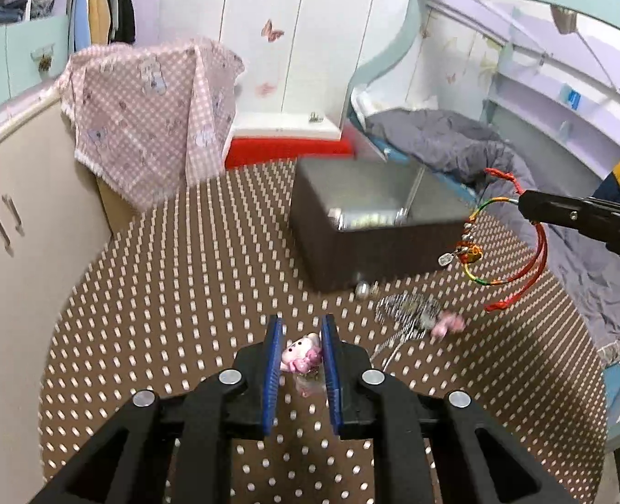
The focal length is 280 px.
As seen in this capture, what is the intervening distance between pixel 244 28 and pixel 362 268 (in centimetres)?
153.1

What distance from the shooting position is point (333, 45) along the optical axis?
1.278m

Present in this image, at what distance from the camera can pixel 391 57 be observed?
1.353 metres

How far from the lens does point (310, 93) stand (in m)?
1.471

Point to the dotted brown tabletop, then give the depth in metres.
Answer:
[171,291], 0.194 metres

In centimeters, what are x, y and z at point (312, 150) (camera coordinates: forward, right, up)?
(136.8, 1.7, 51.1)

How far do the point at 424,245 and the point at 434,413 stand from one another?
0.536 ft

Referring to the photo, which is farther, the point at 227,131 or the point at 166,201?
the point at 227,131

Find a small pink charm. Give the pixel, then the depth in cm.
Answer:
[300,353], 11.8 cm

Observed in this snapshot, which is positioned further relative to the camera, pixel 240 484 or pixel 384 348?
pixel 384 348

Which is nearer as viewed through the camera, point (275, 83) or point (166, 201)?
point (166, 201)

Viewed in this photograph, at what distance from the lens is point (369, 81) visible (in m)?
1.439

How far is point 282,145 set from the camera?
4.312 feet

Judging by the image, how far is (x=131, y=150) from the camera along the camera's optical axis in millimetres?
761

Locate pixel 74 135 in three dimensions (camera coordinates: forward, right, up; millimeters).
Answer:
(627, -764, 383)

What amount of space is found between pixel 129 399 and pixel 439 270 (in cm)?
26.4

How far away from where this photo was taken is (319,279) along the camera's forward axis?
0.688 feet

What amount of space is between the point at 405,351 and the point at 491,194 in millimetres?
999

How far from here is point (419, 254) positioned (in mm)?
220
